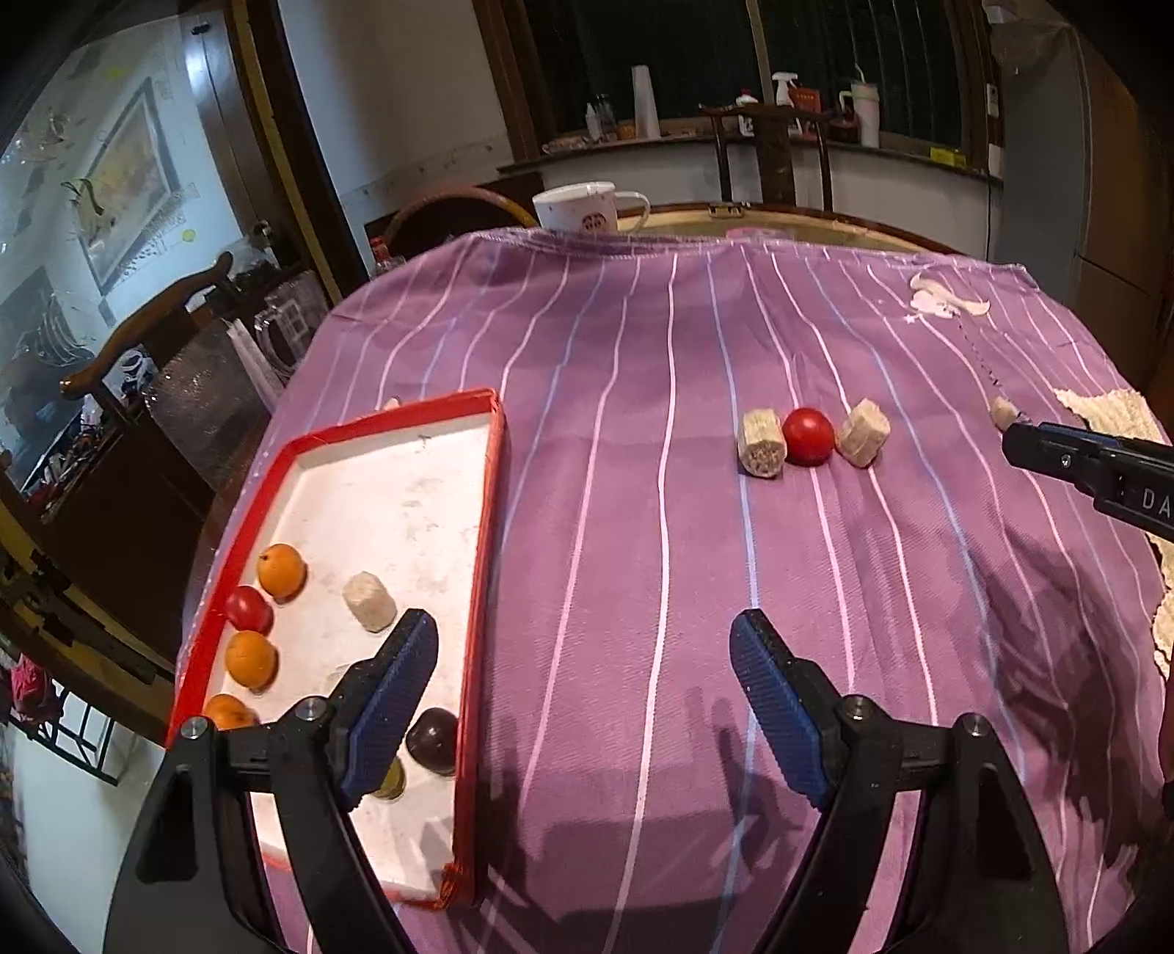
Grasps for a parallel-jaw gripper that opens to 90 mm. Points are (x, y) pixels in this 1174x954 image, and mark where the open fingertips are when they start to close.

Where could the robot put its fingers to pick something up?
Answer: [[351, 640], [404, 580]]

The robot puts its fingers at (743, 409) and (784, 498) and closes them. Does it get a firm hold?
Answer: Yes

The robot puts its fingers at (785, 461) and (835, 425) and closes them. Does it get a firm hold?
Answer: No

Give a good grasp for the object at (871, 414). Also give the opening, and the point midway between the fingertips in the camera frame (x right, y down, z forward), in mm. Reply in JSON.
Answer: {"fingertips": [[825, 409], [864, 487]], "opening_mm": 68, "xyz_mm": [153, -28, 235]}

